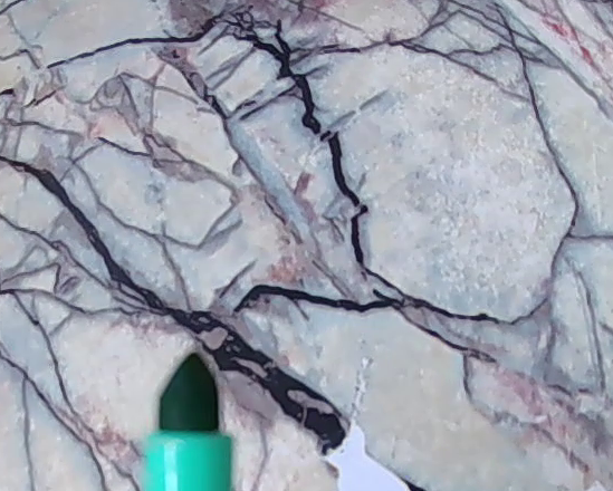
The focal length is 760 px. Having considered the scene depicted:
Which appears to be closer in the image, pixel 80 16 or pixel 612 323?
pixel 612 323

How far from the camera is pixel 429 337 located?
0.24m

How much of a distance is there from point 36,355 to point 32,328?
13mm

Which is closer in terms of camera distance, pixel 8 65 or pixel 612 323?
pixel 612 323

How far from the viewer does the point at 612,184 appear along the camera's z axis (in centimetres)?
24.8

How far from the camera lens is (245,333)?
25.5 cm

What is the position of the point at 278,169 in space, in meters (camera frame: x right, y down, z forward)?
(-0.010, -0.029, 0.289)

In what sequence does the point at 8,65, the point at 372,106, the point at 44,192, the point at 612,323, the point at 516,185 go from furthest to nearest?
the point at 8,65 > the point at 44,192 > the point at 372,106 > the point at 516,185 > the point at 612,323

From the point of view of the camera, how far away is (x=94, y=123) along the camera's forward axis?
1.097 ft

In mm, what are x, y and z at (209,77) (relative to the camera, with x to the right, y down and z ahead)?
(-41, -76, 328)

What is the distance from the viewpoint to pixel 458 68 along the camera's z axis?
292mm

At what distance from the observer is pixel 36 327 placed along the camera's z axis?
0.28 m

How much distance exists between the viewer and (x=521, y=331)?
9.02 inches

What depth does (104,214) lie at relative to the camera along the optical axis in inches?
11.87

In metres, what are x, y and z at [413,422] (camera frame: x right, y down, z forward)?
(0.033, 0.053, 0.223)

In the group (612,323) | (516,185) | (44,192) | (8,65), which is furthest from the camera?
(8,65)

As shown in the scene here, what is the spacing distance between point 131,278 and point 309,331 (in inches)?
3.02

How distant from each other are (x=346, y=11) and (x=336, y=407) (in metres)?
0.18

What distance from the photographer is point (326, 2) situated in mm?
334

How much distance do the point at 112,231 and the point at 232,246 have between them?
0.181ft

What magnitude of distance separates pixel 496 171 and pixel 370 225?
0.166 feet

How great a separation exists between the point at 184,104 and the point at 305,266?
105mm

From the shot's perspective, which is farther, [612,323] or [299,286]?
[299,286]
